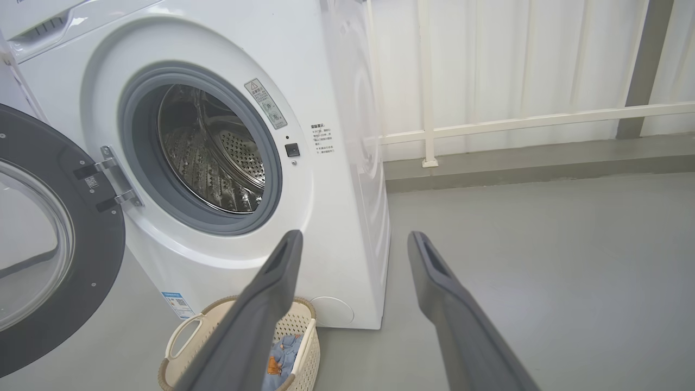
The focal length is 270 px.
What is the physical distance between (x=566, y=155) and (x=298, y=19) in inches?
51.52

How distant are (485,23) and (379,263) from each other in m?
1.07

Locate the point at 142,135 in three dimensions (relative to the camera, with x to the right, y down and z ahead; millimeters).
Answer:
(-414, -166, 531)

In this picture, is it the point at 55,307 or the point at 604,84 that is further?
the point at 604,84

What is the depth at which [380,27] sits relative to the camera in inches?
44.00

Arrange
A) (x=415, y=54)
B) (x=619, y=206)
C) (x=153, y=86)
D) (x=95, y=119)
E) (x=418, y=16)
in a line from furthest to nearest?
(x=415, y=54) → (x=418, y=16) → (x=619, y=206) → (x=95, y=119) → (x=153, y=86)

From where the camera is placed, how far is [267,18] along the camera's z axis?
0.34 metres

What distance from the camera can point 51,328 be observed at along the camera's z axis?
46.6 cm

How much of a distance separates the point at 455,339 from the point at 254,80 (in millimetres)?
450

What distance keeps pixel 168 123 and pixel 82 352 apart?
29.32 inches

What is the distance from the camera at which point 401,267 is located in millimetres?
842

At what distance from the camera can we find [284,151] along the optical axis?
1.502ft

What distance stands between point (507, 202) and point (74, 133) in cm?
129.4

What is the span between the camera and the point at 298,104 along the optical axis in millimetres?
394

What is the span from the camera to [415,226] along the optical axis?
1030mm

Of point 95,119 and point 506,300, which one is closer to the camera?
point 95,119

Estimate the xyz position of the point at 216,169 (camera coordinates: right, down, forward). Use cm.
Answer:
(-42.3, -15.5, 86.7)

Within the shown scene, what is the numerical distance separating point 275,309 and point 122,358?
949 millimetres

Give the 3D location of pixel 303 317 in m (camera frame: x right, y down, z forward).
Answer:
(-0.099, 0.231, 0.610)

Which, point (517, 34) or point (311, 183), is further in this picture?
point (517, 34)

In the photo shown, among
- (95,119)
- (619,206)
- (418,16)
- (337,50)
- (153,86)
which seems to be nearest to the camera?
(337,50)

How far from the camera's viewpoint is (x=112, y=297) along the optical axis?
0.98m

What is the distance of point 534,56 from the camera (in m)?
1.05
